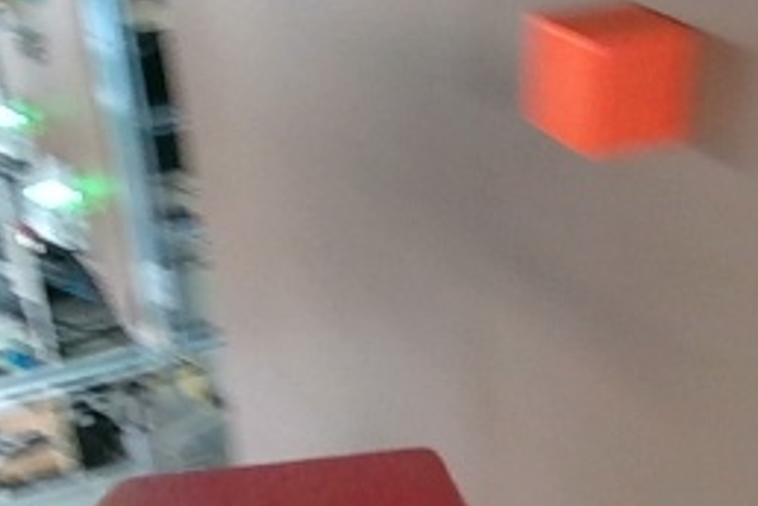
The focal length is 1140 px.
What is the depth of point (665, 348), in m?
0.536
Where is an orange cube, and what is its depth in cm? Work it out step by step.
Pixel: (606, 89)
Edges: (524, 80), (694, 80)
Span in the image = 694 − 524 = 170 px
Actual span ≈ 7.3 cm
Depth = focal length × actual span / span in the image = 1140 × 7.3 / 170 = 49.0 cm
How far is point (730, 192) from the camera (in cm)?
46.6
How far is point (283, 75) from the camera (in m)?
0.973
